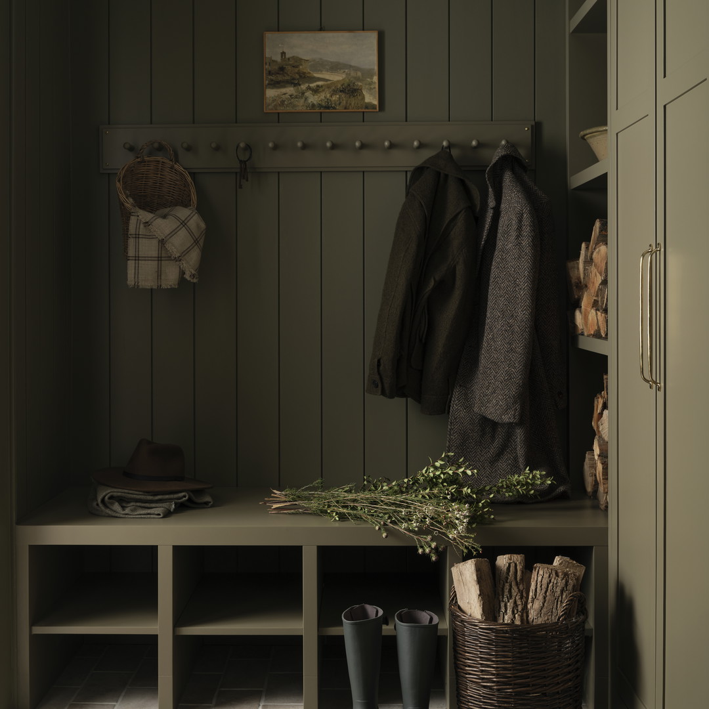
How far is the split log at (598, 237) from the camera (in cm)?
222.9
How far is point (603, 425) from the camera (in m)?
2.275
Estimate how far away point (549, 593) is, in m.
1.908
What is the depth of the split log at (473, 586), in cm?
193.0
